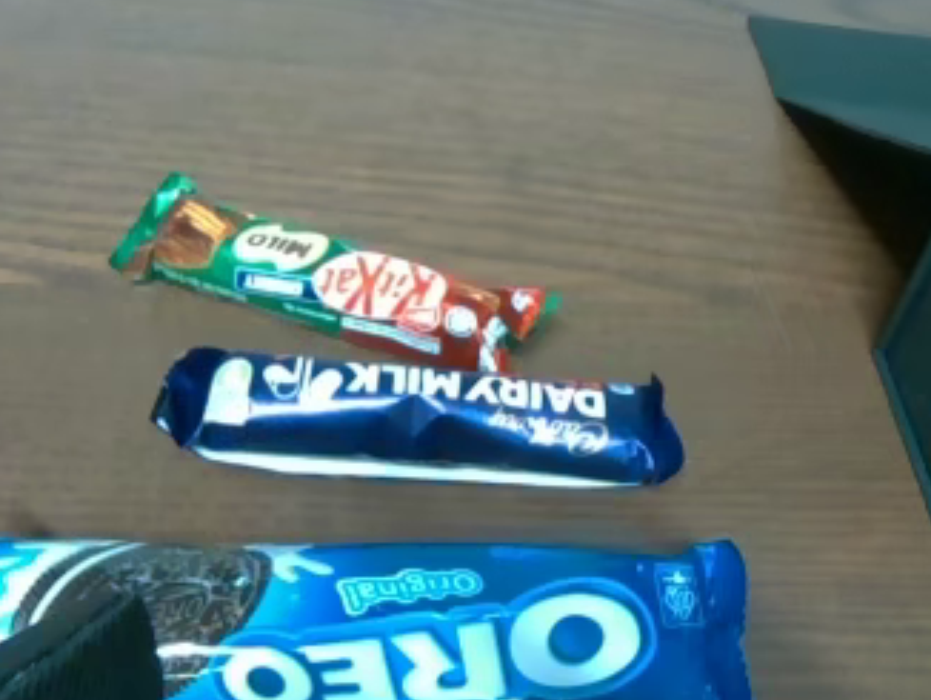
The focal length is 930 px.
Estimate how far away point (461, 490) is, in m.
0.265
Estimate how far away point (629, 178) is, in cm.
38.1
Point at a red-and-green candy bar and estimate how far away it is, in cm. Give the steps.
Location: (361, 295)
Edges: (139, 220), (508, 340)
Apparent size = √((508 - 139)² + (340 - 220)²) = 388 px
Actual size ≈ 12.7 cm
Distance = focal length × actual size / apparent size = 930 × 12.7 / 388 = 30.4 cm
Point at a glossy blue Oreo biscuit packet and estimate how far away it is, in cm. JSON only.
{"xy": [375, 658], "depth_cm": 18.4}
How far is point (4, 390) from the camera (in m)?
0.266
